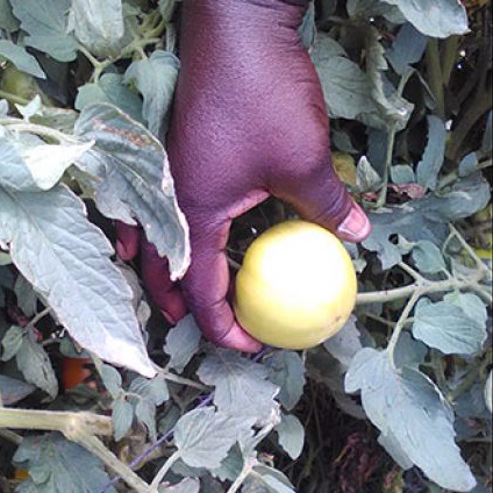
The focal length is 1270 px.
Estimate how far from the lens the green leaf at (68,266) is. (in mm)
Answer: About 543 mm.
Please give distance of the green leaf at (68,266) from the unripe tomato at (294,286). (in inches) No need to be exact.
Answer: They're about 5 in apart.
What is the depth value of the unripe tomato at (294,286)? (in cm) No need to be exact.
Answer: The depth is 62 cm.
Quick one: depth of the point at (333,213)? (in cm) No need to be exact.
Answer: 64 cm or so.
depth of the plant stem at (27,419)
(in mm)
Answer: Estimated at 592 mm.
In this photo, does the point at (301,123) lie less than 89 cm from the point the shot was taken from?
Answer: yes
